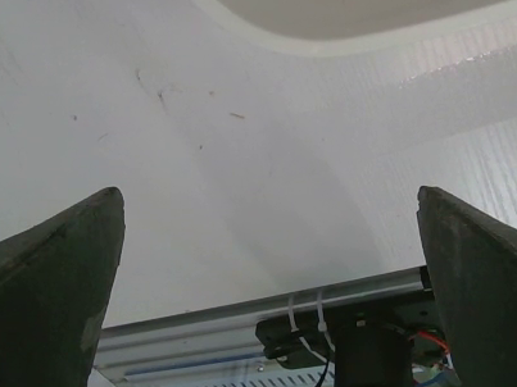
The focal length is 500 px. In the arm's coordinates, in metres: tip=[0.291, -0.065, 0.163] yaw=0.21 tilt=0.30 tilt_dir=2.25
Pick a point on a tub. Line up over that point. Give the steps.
Tub: at (286, 9)
Where the gripper would land: (309, 14)
Error right in the image ≈ -0.004 m
Error up in the image ≈ 0.028 m
Image right, in the arm's axes = (cos(yaw), sin(yaw)) = (cos(0.21), sin(0.21)) = (0.978, 0.208)
Image up, in the arm's axes = (-sin(yaw), cos(yaw)) = (-0.208, 0.978)
Move = error right · image right + error up · image up = -0.004 · (0.978, 0.208) + 0.028 · (-0.208, 0.978) = (-0.010, 0.027) m
Target = tip + move = (0.291, -0.065) + (-0.010, 0.027) = (0.281, -0.038) m
Length of the move = √((-0.010)² + 0.027²) = 0.029 m
Already lined up (within 0.02 m)? 0.029 ≥ 0.02, so no
